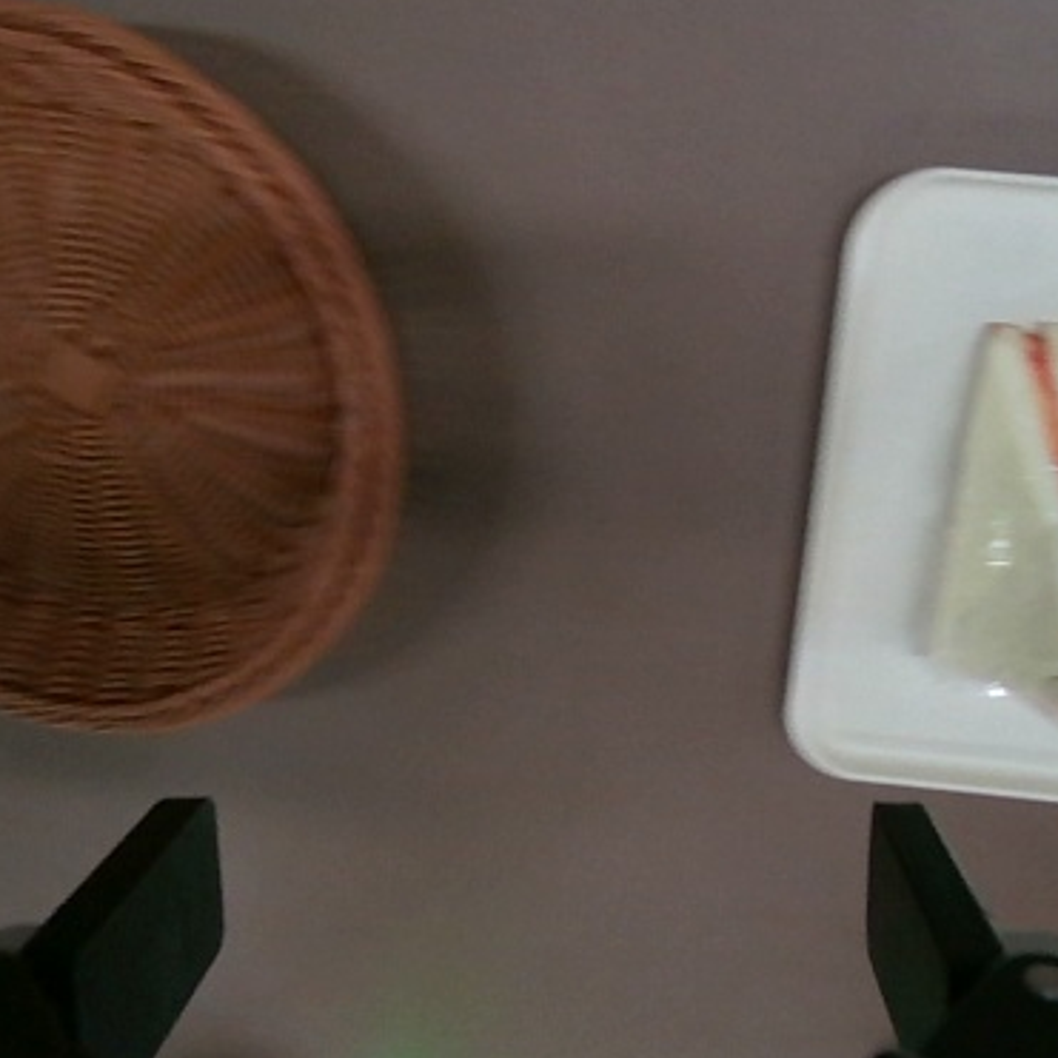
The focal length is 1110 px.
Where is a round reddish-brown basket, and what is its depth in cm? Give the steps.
Pixel: (61, 377)
Edge pixels: (59, 7), (59, 722)
Size in pixels = 722 - 7 = 715 px
True size ≈ 28.7 cm
Distance from the camera = focal length * true size / size in pixels = 1110 * 28.7 / 715 = 44.6 cm
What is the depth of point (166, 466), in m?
0.470
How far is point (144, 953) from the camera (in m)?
0.124
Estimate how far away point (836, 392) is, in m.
0.441
